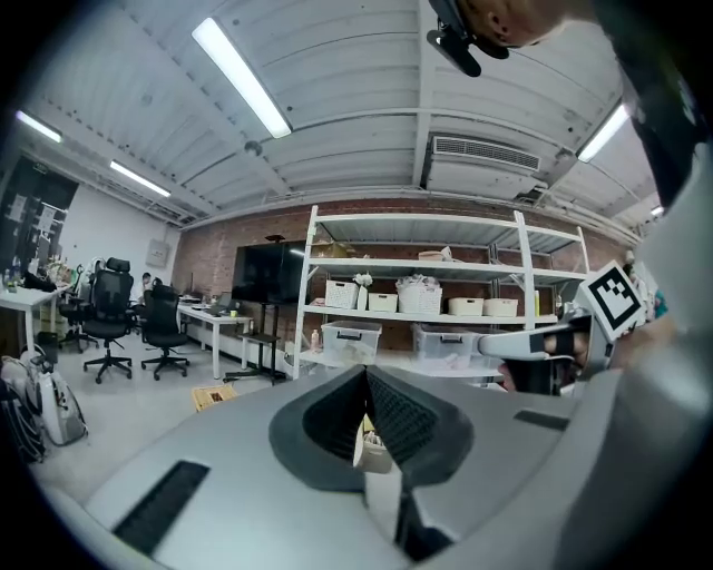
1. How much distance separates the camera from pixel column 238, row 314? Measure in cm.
214.2 cm.
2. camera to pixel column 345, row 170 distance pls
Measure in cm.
213.8 cm.
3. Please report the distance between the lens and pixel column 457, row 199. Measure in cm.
197.6 cm.
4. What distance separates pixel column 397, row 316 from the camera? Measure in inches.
50.4 in.
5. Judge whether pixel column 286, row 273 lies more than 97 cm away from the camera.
Yes.
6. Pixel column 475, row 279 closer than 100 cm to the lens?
No.
